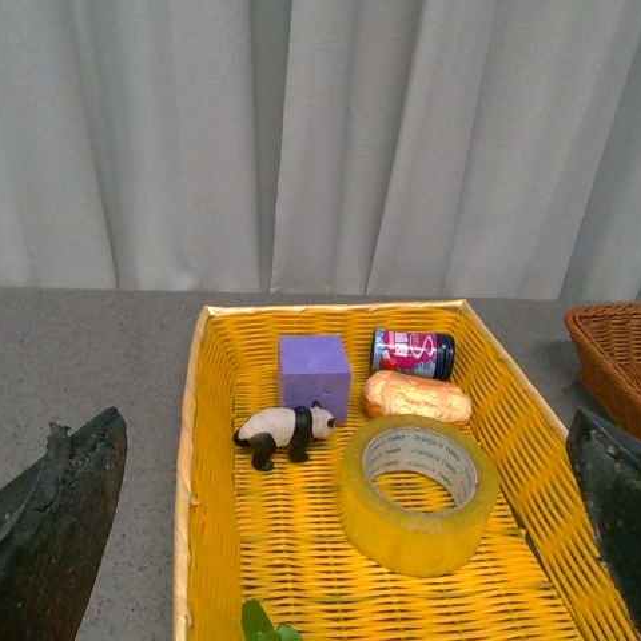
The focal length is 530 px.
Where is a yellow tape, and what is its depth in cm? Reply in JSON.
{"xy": [417, 544], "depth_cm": 34.6}
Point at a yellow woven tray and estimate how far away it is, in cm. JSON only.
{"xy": [262, 537], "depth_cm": 38.6}
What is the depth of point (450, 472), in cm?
41.7
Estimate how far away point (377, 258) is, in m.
0.674
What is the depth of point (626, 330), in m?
0.582
